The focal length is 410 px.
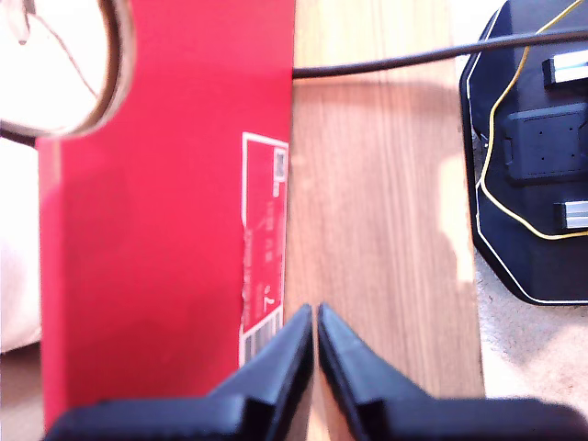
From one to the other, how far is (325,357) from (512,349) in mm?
835

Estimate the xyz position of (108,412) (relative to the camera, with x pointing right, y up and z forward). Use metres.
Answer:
(-0.026, -0.025, 0.057)

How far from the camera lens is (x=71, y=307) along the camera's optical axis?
0.077m

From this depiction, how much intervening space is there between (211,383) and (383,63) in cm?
13.0

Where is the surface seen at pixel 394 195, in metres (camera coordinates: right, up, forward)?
(0.037, 0.014, 0.170)

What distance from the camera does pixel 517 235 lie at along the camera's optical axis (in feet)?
2.263

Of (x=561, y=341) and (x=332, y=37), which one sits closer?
(x=332, y=37)

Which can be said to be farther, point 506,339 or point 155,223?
point 506,339

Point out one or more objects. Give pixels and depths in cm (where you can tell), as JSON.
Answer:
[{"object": "black cable", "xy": [386, 61]}, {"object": "table", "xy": [386, 230], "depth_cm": 17.2}]

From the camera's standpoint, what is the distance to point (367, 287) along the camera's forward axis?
176 mm

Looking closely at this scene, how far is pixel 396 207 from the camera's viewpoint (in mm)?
170

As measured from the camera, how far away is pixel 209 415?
5.6 centimetres

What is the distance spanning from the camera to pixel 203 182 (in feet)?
0.378

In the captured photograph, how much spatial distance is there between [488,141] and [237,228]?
26.00 inches

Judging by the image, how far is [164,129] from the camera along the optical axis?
0.325ft

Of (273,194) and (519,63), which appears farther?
(519,63)

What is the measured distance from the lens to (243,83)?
0.134 meters
